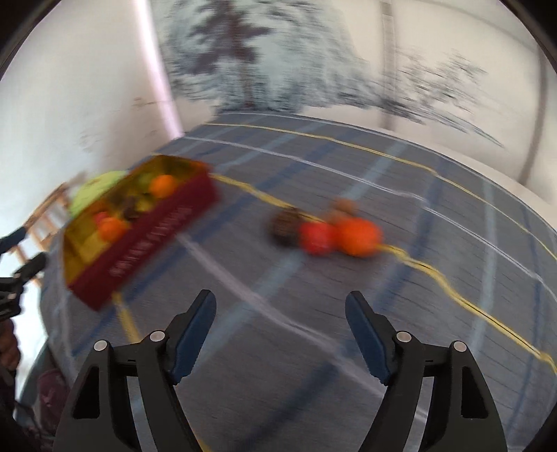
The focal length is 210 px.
distance from the point at (x=331, y=118) to the point at (x=238, y=114)? [centimeters] Just the number.

31.2

I need to know which of the point at (x=306, y=355) and the point at (x=367, y=200) is farther from the camera.

point at (x=367, y=200)

Which one is less deep in the scene, the point at (x=188, y=224) or the point at (x=449, y=324)?

point at (x=449, y=324)

Compute the norm of the vector from the point at (x=324, y=158) to the point at (x=306, y=355). [centimeters] Just the number.

29.4

For the log: distance between the point at (x=449, y=324) and the point at (x=367, y=200)? [centimeters] Just the number.

17.2

Which one is less deep in the scene, the point at (x=324, y=158) or the point at (x=331, y=118)?

point at (x=324, y=158)

Checking: how far is the point at (x=238, y=114) from my camera right now? [centimeters] Just the number.

64.4

